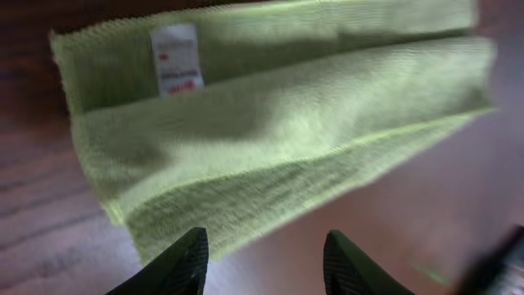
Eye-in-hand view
What is the two-direction offset between the gripper axis and the cloth at 345,79? Roughly is fine.
4 centimetres right, 4 centimetres up.
What advance is still needed to bring the fingertips level with the cloth at 345,79? Roughly is fine.
Around 8 centimetres.
